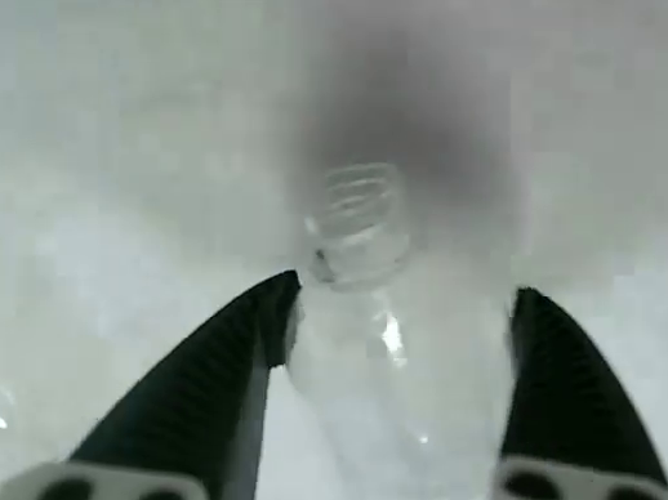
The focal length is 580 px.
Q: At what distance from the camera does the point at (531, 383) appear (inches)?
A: 3.9 in
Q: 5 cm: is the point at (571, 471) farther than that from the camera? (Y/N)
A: Y
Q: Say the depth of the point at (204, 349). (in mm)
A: 111 mm
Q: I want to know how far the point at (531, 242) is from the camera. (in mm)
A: 155 mm
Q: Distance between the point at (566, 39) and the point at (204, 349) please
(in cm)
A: 10.1 cm
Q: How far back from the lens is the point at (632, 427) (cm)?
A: 9.0 cm
